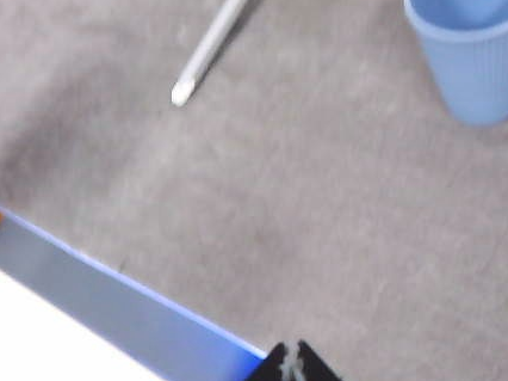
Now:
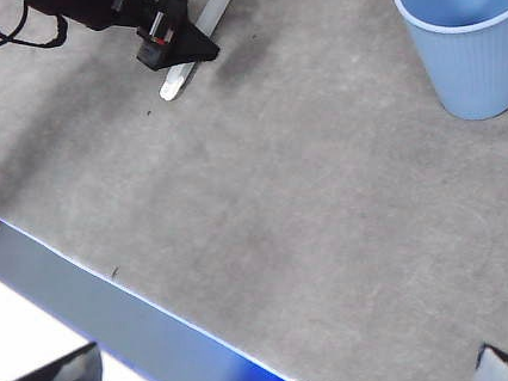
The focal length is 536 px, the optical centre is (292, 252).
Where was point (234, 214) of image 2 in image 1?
[242, 212]
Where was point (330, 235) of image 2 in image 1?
[337, 234]
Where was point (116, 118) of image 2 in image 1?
[127, 119]
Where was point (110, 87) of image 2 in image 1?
[122, 89]
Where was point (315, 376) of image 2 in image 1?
hidden
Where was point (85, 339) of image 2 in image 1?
[86, 329]
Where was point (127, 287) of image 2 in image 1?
[134, 280]
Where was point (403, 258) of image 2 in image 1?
[409, 256]
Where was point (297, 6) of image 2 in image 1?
[308, 16]
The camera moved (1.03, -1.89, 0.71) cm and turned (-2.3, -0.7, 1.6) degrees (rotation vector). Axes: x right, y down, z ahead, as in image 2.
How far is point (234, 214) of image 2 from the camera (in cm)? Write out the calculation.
In image 1: (242, 212)
Lens distortion: small
With the camera's turn undone = (242, 212) rotated by (2.3, 0.7, -1.6) degrees = (247, 192)
Parallax in y = 192 - 214 = -22 px
Pixels from centre = 192 - 252 = -60 px
Depth = (focal length * move down - pixels from centre * move ahead) / parallax = (536 * (-1.89) - (-60) * 0.71) / (-22) = (-1013.04 - (-42.6)) / (-22) = -970.44 / (-22) = 44.1 cm
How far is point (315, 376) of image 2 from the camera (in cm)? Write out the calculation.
In image 1: hidden, so can't triangulate
Depth by eye: about 36.3 cm
